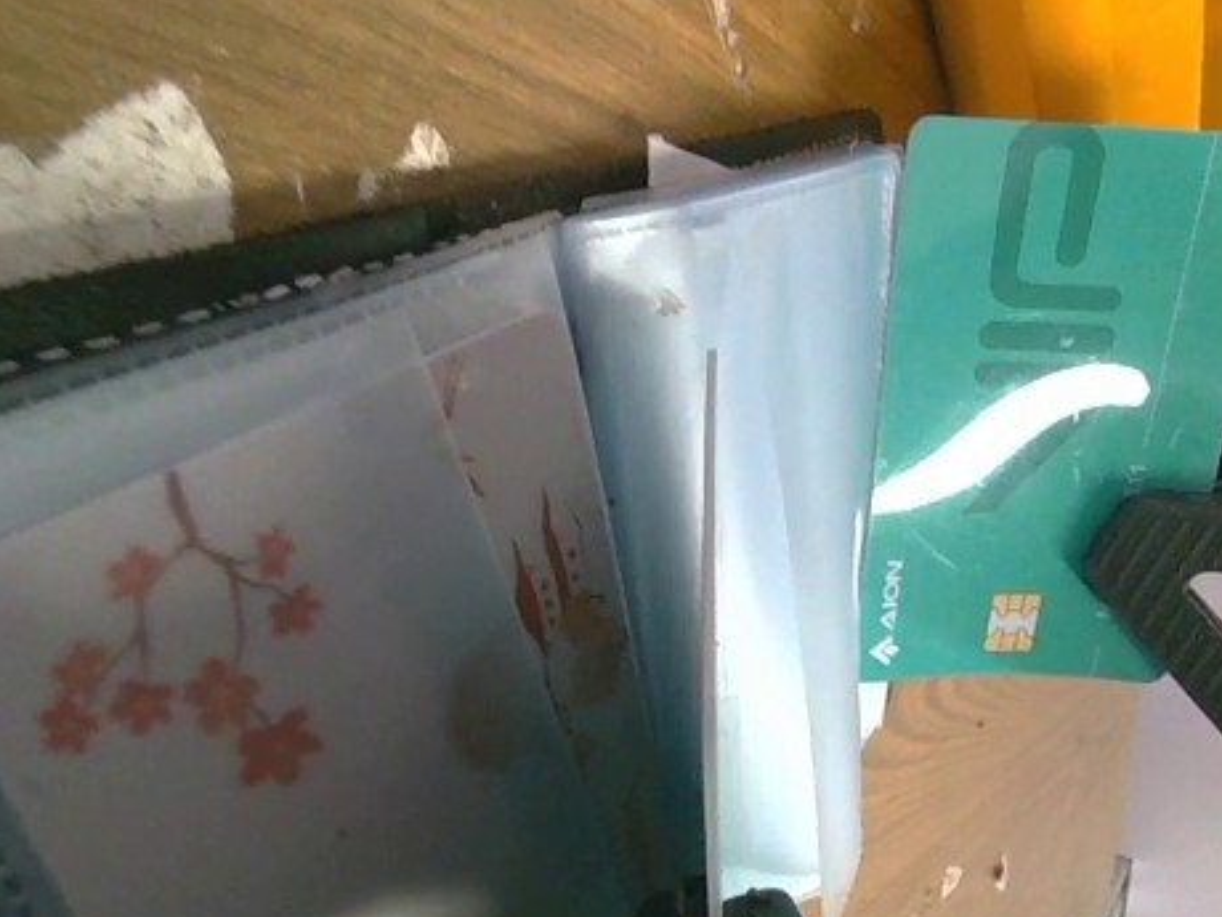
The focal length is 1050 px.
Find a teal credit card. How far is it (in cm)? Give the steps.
Pixel: (1079, 264)
Endpoints: (1047, 674), (1099, 129)
Size in pixels = √((1099 - 1047)² + (674 - 129)²) = 547 px
True size ≈ 8.5 cm
Depth = focal length × true size / size in pixels = 1050 × 8.5 / 547 = 16.3 cm
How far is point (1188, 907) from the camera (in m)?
0.684
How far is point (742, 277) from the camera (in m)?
0.110
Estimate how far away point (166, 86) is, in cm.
6.7
